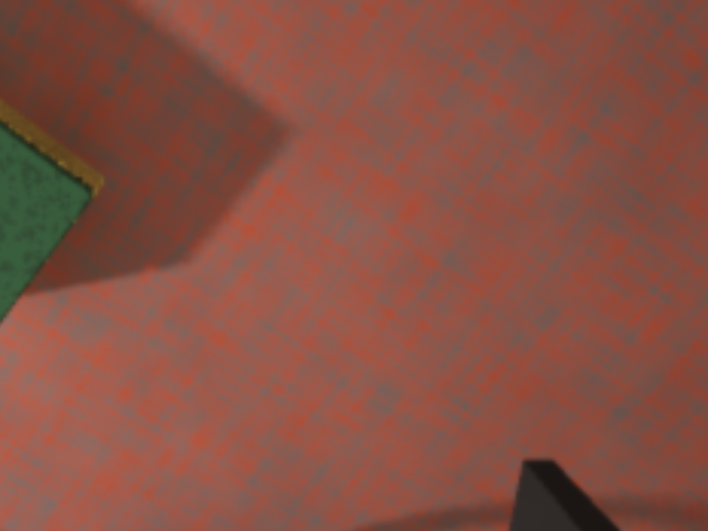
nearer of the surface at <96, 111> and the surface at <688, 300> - The surface at <96, 111>.
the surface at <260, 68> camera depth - 23.2 centimetres.
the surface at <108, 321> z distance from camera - 24.4 centimetres.
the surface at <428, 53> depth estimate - 24.5 centimetres.
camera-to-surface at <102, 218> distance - 23.3 centimetres.
